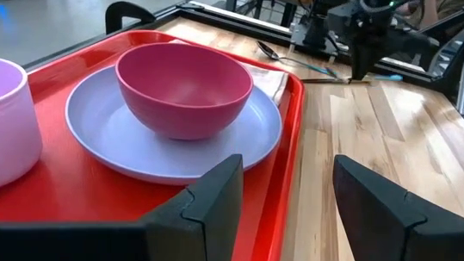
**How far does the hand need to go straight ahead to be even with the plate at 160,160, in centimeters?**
17.4

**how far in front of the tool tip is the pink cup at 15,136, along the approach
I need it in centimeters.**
11.3

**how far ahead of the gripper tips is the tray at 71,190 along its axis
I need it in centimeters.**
12.0

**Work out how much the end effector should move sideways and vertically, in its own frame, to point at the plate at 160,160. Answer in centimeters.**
left 12.7 and down 8.9

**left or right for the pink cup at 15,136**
left

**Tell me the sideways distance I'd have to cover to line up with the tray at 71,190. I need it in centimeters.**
left 19.1

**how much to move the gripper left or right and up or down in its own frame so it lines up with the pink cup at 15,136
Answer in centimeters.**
left 21.9 and down 3.5

